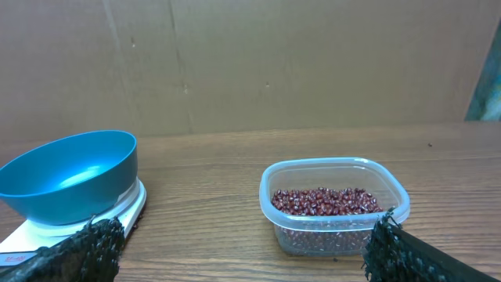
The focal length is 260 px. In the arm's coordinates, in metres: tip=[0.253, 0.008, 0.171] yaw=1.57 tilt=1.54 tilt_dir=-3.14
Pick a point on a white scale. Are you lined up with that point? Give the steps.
White scale: pixel (35, 235)
Going straight down, the gripper lands: below the picture
Gap right in the picture ~ -0.285 m
Gap up in the picture ~ 0.163 m
Picture right, in the arm's axes = (cos(yaw), sin(yaw)) = (cos(1.57), sin(1.57)) = (0.001, 1.000)
Picture up, in the arm's axes = (-sin(yaw), cos(yaw)) = (-1.000, 0.001)
Move = gap right * picture right + gap up * picture up = -0.285 * (0.001, 1.000) + 0.163 * (-1.000, 0.001) = (-0.163, -0.285) m
Goal = tip + move = (0.253, 0.008) + (-0.163, -0.285) = (0.090, -0.277) m
Length of the move = sqrt((-0.163)**2 + (-0.285)**2) = 0.328 m
Lined up (within 0.02 m)? 0.328 >= 0.02, so no
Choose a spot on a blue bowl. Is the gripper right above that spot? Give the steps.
Blue bowl: pixel (63, 197)
Going straight down, the gripper lands: below the picture
Gap right in the picture ~ -0.212 m
Gap up in the picture ~ 0.151 m
Picture right, in the arm's axes = (cos(yaw), sin(yaw)) = (cos(1.57), sin(1.57)) = (0.001, 1.000)
Picture up, in the arm's axes = (-sin(yaw), cos(yaw)) = (-1.000, 0.001)
Move = gap right * picture right + gap up * picture up = -0.212 * (0.001, 1.000) + 0.151 * (-1.000, 0.001) = (-0.151, -0.212) m
Goal = tip + move = (0.253, 0.008) + (-0.151, -0.212) = (0.102, -0.204) m
Length of the move = sqrt((-0.151)**2 + (-0.212)**2) = 0.260 m
Lined up (within 0.02 m)? 0.260 >= 0.02, so no
